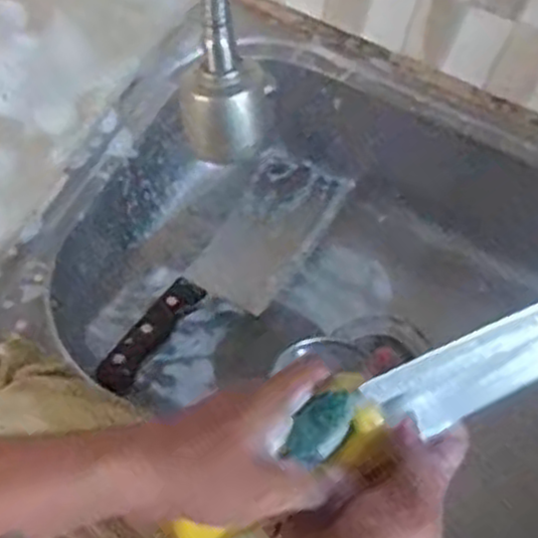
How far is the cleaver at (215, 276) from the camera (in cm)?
69.4
